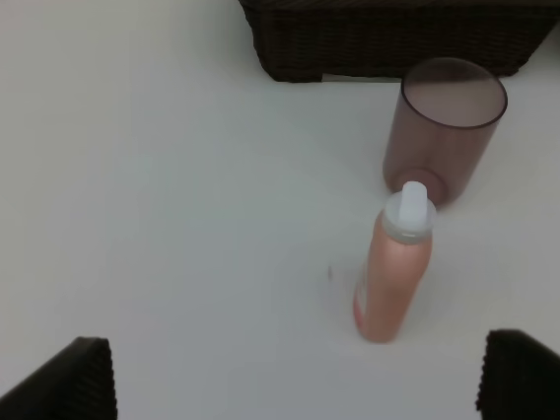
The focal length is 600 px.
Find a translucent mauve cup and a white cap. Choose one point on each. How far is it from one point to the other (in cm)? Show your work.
Translucent mauve cup: pixel (444, 133), depth ≈ 38.4 cm
White cap: pixel (411, 213), depth ≈ 32.0 cm
Difference across the image ≈ 6.1 cm
Depth difference = 38.4 - 32.0 = 6.4 cm
Straight-line distance = sqrt(difference across the image^2 + depth difference^2) = sqrt(6.1^2 + 6.4^2) = 8.8 cm
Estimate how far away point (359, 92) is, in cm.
54.0
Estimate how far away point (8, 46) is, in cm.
55.3
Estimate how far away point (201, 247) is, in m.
0.435
